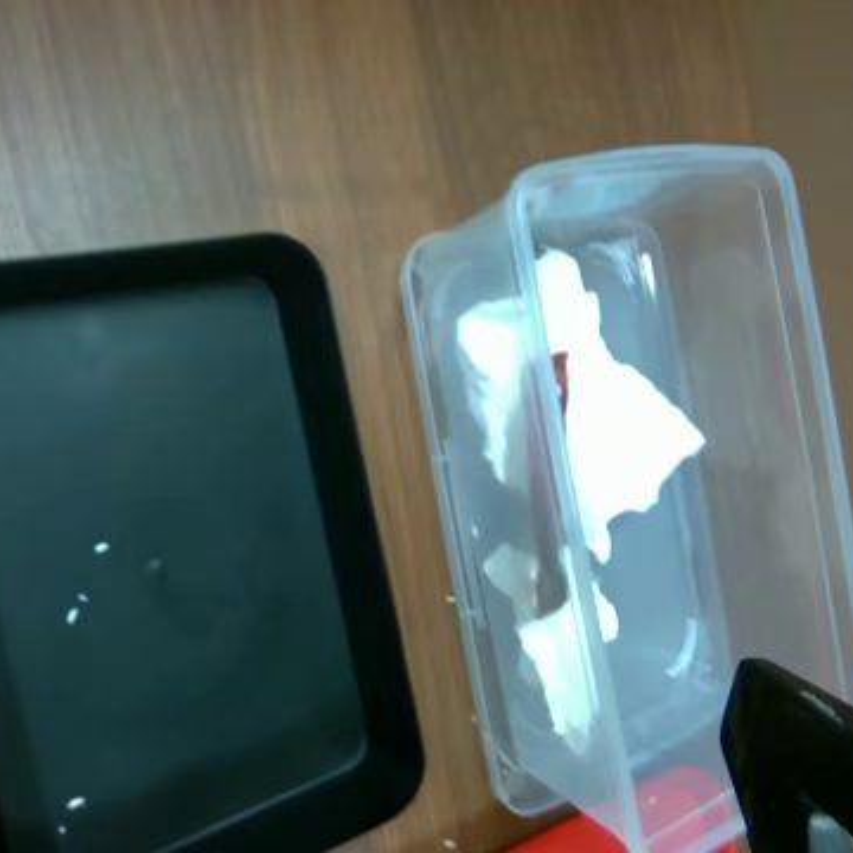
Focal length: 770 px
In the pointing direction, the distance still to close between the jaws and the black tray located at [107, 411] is 0.238 m.
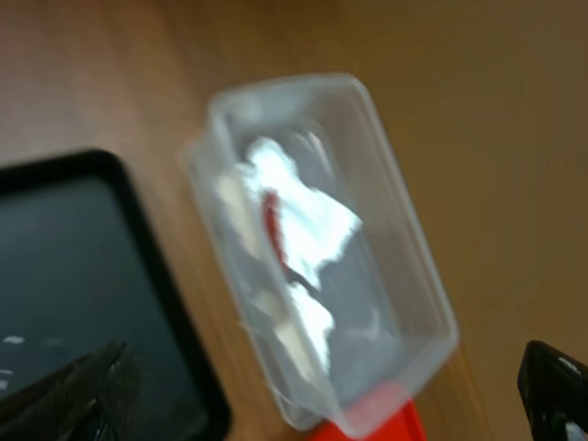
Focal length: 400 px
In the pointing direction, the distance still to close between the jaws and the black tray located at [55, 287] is 0.191 m.
